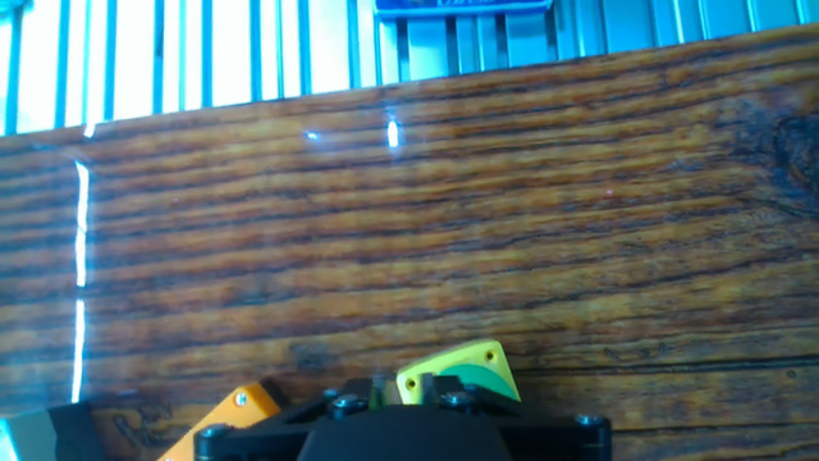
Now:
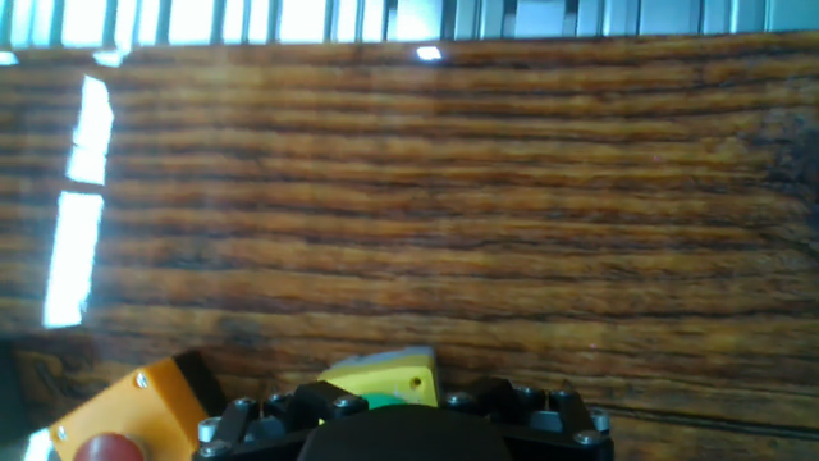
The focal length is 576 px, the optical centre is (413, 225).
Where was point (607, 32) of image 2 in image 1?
[583, 54]
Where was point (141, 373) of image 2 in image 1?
[239, 392]
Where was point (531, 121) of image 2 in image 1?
[536, 133]
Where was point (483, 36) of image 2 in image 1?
[483, 69]
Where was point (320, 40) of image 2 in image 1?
[346, 88]
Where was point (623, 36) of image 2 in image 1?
[597, 56]
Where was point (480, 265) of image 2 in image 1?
[515, 260]
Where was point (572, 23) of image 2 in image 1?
[554, 51]
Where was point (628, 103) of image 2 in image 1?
[612, 108]
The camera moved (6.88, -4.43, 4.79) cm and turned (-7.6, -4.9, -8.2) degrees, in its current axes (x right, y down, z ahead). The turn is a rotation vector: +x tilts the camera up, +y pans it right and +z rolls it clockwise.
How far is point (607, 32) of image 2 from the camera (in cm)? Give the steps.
Same point in image 1: (583, 54)
Lens distortion: small
With the camera's turn undone = (583, 54) rotated by (7.6, 4.9, 8.2) degrees = (678, -8)
Parallax in x = 678 - 607 = 71 px
Pixels from centre = 678 - 413 = 265 px
Depth = (focal length * move right - pixels from centre * move ahead) / parallax = (576 * 6.88 - 265 * 4.79) / 71 = (3962.88 - 1269.35) / 71 = 2693.53 / 71 = 37.9 cm
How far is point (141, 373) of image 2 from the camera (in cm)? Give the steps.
Same point in image 1: (239, 392)
Lens distortion: small
With the camera's turn undone = (239, 392) rotated by (7.6, 4.9, 8.2) degrees = (280, 288)
Parallax in x = 280 - 141 = 139 px
Pixels from centre = 280 - 413 = -133 px
Depth = (focal length * move right - pixels from centre * move ahead) / parallax = (576 * 6.88 - (-133) * 4.79) / 139 = (3962.88 - (-637.07)) / 139 = 4599.95 / 139 = 33.1 cm
